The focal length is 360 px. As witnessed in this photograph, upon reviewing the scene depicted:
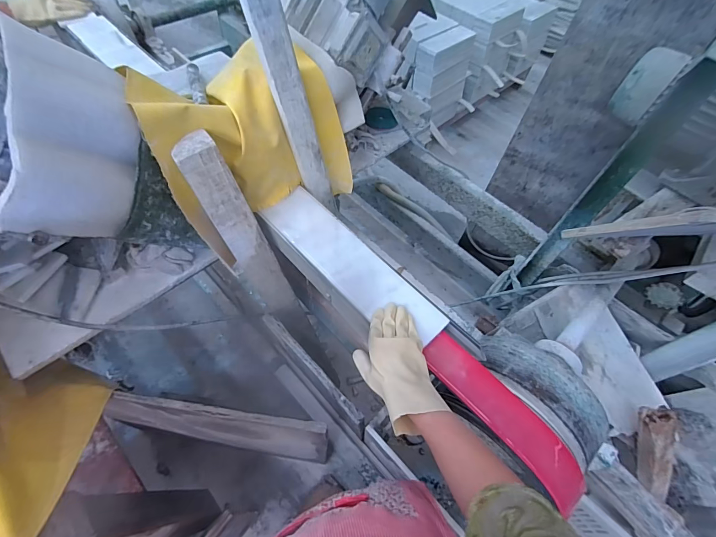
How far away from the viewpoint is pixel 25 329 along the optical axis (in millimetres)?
619

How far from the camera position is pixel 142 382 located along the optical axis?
125.9 cm

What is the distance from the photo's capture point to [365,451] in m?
1.00

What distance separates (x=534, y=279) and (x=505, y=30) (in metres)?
1.42

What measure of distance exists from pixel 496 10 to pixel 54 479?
7.455 feet

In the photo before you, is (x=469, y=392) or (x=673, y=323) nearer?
(x=469, y=392)

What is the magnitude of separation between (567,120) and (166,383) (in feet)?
5.07

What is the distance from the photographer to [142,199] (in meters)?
0.54

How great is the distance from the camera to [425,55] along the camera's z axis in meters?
1.54

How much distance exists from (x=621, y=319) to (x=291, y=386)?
92.8 cm

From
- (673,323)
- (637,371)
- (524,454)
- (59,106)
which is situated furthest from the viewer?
(673,323)

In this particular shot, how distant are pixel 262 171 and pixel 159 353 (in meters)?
0.99

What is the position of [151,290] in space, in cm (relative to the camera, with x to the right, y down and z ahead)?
(-39.1, 4.2, 68.1)

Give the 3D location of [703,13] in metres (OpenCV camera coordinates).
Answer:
(0.722, -0.534, 0.749)

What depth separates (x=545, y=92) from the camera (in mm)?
1020

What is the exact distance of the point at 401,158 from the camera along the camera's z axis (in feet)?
4.37

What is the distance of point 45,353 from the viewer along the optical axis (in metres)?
0.61

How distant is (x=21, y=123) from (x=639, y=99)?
1089 mm

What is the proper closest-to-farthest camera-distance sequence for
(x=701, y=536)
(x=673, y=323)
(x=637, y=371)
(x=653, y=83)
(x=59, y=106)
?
1. (x=59, y=106)
2. (x=653, y=83)
3. (x=637, y=371)
4. (x=673, y=323)
5. (x=701, y=536)

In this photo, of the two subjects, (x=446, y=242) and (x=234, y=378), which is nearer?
(x=234, y=378)

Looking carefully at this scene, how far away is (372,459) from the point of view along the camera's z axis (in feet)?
3.25

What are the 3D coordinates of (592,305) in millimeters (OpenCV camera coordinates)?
(527, 83, 807)

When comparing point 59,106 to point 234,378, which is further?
point 234,378
